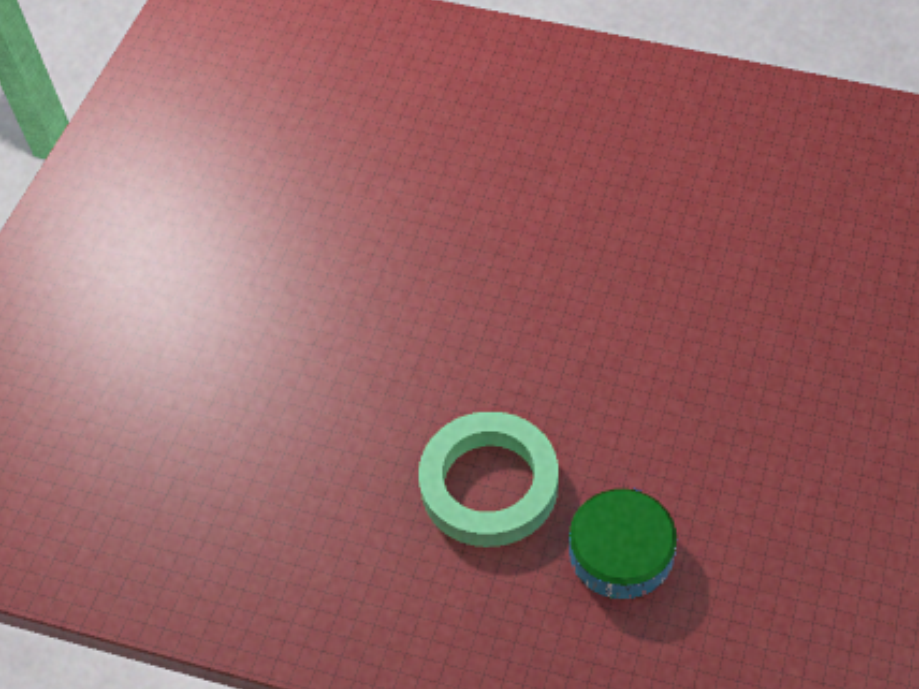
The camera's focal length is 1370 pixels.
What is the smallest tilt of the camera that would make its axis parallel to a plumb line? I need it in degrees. 35
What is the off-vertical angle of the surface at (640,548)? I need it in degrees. 90
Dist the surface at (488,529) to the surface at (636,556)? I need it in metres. 0.121
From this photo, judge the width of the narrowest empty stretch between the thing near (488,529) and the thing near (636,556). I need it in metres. 0.025
